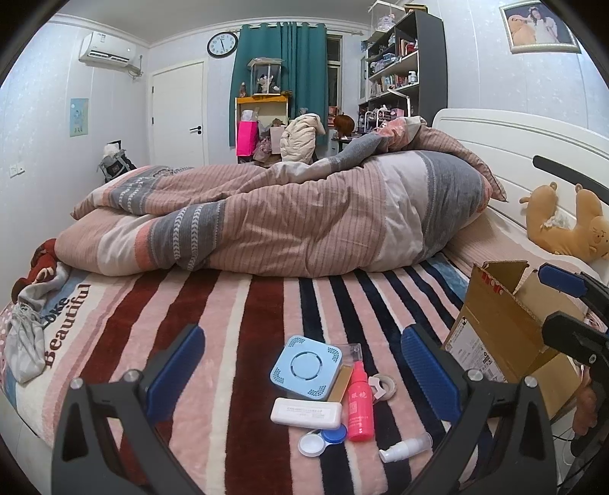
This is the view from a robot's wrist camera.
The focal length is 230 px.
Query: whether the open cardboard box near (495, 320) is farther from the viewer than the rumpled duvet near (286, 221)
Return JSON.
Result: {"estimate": false}
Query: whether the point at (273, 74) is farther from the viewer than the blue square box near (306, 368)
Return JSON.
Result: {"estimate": true}
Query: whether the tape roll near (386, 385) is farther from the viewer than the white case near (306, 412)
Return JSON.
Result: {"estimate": true}
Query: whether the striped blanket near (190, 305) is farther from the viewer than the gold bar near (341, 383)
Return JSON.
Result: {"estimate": true}
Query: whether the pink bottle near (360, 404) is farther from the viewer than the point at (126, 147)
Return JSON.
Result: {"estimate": false}
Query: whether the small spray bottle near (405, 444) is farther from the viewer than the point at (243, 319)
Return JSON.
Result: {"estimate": false}
